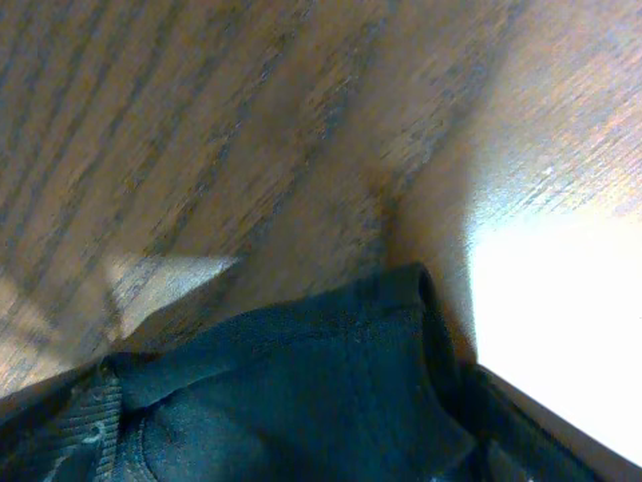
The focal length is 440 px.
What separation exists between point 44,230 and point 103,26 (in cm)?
3.9

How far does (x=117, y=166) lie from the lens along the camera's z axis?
0.074 meters

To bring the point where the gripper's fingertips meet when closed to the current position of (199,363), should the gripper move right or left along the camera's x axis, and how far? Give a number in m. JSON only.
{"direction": "left", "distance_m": 0.018}

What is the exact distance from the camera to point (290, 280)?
3.35 inches

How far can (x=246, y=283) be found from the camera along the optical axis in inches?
3.35

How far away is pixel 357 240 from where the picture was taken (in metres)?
0.082

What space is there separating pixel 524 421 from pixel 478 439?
0.018m

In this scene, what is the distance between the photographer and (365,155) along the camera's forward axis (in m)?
0.075

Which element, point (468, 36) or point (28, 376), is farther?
point (28, 376)

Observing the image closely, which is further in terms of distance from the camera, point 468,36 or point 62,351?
point 62,351

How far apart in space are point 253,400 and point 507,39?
79 mm

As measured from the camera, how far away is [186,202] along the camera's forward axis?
0.077 metres

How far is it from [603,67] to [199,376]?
0.091 metres

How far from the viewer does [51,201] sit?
3.00 inches

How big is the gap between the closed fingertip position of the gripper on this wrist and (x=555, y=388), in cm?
5.9

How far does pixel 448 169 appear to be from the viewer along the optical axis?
0.253 feet

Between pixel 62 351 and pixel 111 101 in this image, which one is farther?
pixel 62 351

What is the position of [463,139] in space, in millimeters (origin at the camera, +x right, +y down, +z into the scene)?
(24, -17, 75)

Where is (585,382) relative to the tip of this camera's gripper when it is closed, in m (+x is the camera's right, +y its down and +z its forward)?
(0.065, -0.003, 0.004)

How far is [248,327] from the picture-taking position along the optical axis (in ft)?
0.282

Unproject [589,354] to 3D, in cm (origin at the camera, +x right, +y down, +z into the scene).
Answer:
(5.7, 2.4, 9.5)

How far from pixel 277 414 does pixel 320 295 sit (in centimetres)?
2.6

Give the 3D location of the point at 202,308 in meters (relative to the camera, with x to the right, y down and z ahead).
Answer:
(-0.024, 0.014, 0.087)
